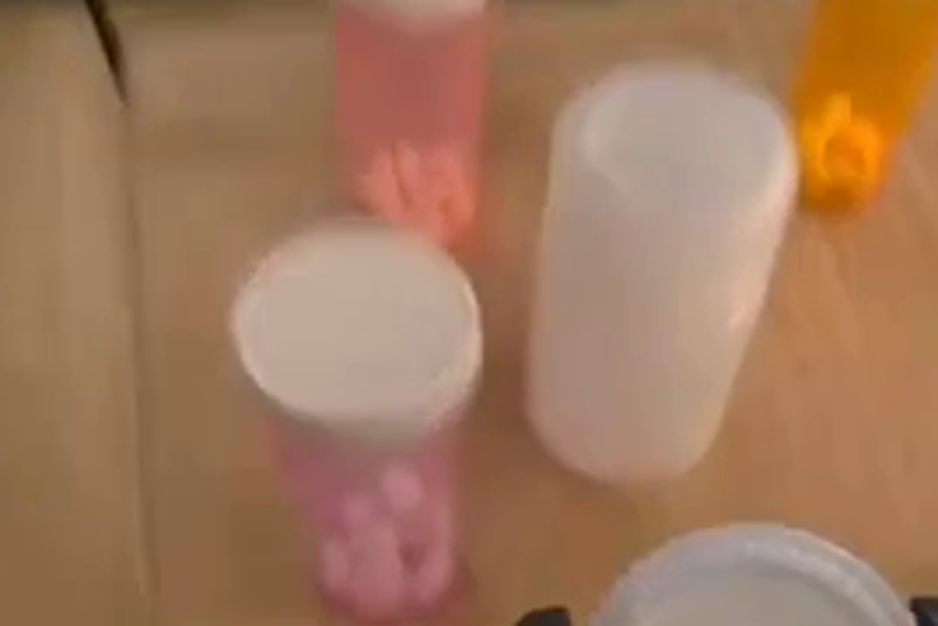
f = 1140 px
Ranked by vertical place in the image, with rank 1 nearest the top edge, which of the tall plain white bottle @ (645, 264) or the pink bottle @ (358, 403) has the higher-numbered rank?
the pink bottle
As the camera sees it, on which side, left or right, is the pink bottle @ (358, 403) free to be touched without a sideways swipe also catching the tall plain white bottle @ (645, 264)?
left
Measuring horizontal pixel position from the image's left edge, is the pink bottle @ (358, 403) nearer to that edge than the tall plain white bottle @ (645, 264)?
yes
